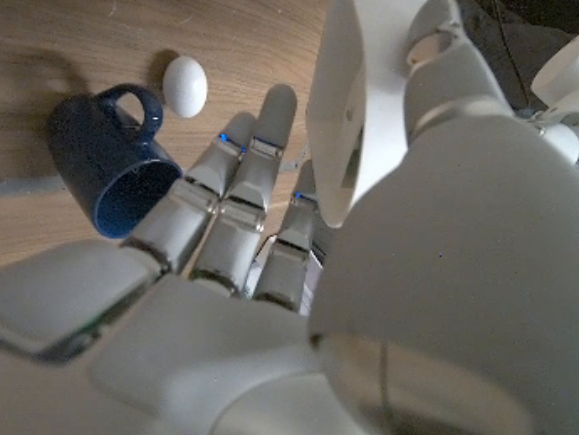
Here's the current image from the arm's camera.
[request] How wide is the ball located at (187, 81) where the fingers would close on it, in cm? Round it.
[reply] 4
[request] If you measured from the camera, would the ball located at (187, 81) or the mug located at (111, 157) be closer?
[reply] mug
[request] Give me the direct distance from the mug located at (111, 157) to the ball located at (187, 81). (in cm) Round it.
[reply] 12
